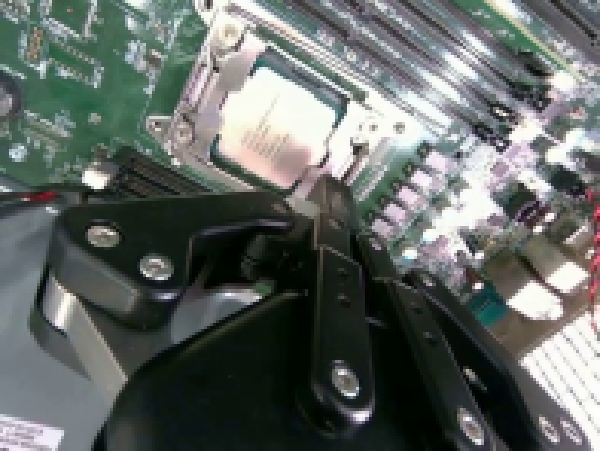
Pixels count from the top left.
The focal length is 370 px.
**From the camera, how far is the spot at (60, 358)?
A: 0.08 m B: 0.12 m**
A

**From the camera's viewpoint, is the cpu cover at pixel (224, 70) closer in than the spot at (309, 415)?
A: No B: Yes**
A

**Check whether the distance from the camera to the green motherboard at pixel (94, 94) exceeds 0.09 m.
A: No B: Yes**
B

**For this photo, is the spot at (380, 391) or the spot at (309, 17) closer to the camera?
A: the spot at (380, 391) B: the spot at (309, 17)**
A

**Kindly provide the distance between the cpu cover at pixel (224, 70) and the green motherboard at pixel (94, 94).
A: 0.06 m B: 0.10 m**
A

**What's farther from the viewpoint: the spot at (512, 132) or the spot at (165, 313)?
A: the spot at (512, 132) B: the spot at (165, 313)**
A

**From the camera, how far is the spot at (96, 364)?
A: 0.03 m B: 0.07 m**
B

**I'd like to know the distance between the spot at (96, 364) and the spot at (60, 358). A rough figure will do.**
0.02 m

